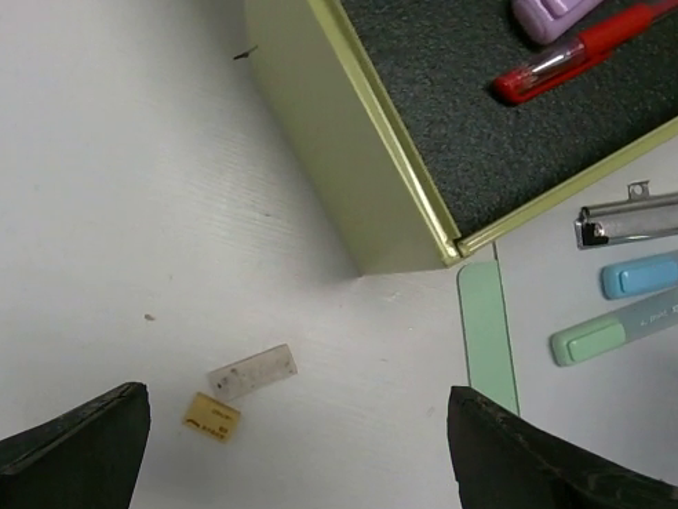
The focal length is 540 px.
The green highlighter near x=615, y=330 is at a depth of 14.4 inches.
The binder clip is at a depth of 14.6 inches.
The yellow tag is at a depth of 13.9 inches.
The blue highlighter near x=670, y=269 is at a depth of 14.3 inches.
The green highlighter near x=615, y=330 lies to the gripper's right.
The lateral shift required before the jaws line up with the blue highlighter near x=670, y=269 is 9.6 inches to the right.
